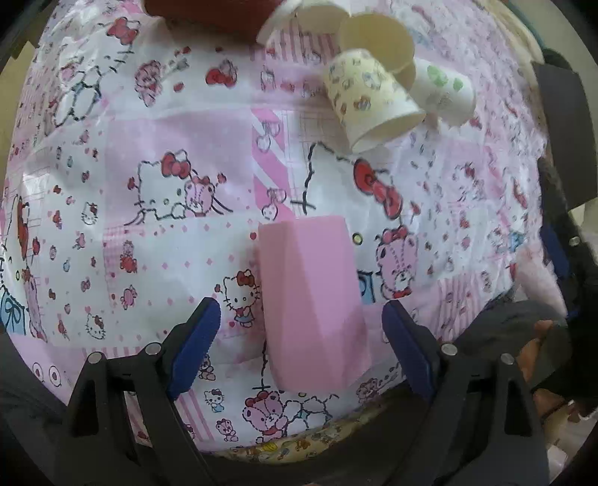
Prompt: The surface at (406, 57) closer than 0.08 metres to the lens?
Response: Nope.

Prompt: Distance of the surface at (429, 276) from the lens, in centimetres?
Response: Around 20.5 centimetres.

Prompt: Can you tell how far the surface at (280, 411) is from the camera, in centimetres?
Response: Around 16.5 centimetres.

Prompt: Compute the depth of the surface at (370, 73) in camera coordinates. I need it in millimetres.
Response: Around 129 millimetres.

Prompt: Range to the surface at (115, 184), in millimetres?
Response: Around 124 millimetres.

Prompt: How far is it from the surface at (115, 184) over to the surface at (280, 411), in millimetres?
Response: Around 231 millimetres.

